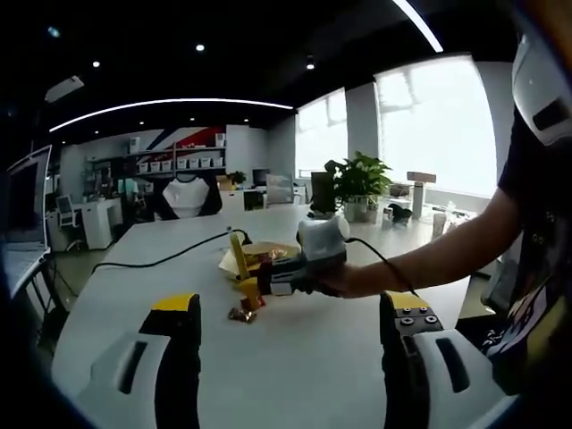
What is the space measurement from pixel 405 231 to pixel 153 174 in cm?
508.8

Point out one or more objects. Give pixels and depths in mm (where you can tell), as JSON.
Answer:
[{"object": "white table", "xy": [304, 357], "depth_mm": 193}, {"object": "snack", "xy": [243, 312], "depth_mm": 279}, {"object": "black cable", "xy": [161, 261]}, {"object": "laptop", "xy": [27, 206]}, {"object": "container", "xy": [268, 250]}, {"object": "potted plant", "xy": [357, 183], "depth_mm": 896}]

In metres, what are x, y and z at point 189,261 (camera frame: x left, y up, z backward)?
(0.288, -0.137, -0.463)

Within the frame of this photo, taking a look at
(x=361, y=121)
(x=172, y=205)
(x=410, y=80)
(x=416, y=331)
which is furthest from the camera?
(x=361, y=121)

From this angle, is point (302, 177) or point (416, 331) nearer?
point (416, 331)

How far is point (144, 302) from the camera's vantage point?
25.7cm

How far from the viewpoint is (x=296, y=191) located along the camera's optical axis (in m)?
3.297

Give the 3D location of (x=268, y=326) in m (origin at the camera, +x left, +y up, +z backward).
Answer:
(0.035, -0.178, -0.255)

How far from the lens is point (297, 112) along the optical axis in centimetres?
397.8

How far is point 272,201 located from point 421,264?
2702 mm

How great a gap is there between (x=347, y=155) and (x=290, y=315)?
3122 mm

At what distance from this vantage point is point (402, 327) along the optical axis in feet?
0.216

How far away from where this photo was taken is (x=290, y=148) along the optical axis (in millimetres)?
4364

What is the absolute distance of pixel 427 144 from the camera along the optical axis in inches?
70.29

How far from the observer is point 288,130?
4.347m

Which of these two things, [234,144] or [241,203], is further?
[234,144]

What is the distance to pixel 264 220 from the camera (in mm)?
954

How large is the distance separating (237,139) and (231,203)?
2889 mm
